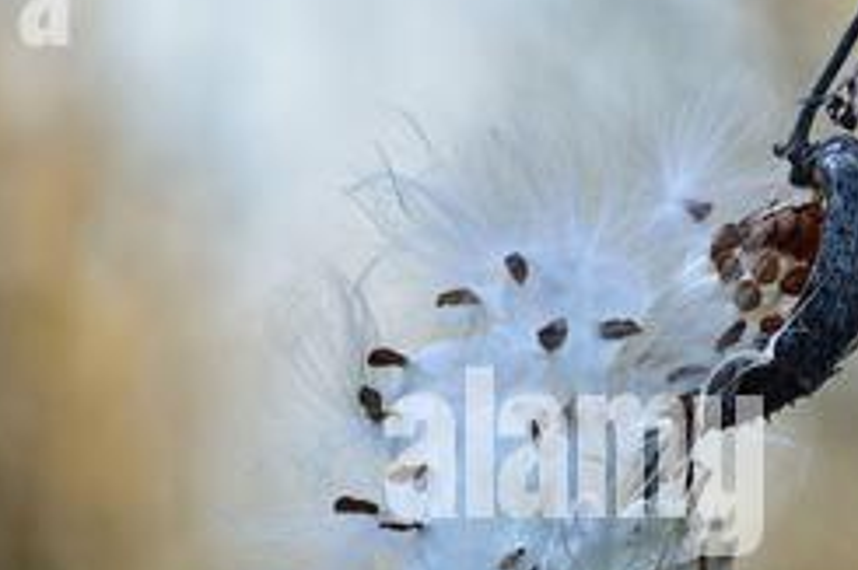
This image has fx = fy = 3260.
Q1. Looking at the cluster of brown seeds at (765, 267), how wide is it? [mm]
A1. 20 mm

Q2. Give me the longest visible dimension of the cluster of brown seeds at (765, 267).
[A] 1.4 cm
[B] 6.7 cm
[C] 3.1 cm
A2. [C] 3.1 cm

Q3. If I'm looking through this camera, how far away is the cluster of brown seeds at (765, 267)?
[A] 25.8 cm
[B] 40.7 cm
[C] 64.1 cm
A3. [C] 64.1 cm

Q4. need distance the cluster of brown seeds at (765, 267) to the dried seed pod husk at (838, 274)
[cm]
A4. 2.8 cm

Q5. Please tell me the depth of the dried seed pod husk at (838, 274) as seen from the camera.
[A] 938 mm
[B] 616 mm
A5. [B] 616 mm

